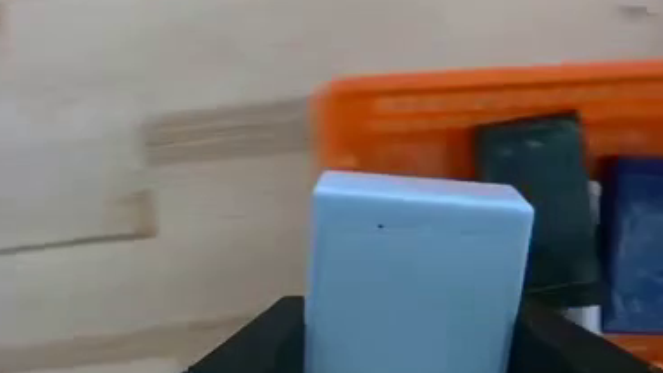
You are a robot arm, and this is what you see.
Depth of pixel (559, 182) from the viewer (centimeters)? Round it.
18

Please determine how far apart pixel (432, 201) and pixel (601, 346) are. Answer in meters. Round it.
0.03

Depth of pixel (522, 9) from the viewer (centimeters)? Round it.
22

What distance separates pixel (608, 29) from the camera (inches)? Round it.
8

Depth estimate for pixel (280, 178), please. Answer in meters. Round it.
0.22

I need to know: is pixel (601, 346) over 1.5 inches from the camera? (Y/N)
Y

